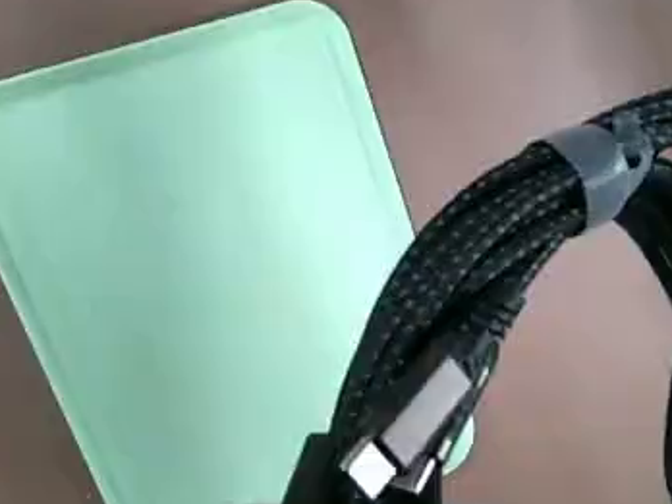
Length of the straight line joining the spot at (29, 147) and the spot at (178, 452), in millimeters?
226
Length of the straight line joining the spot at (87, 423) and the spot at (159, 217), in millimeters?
144
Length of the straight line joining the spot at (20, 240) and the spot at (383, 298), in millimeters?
387
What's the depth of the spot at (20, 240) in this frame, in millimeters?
491
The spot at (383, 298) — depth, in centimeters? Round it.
16
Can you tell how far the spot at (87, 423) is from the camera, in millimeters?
515
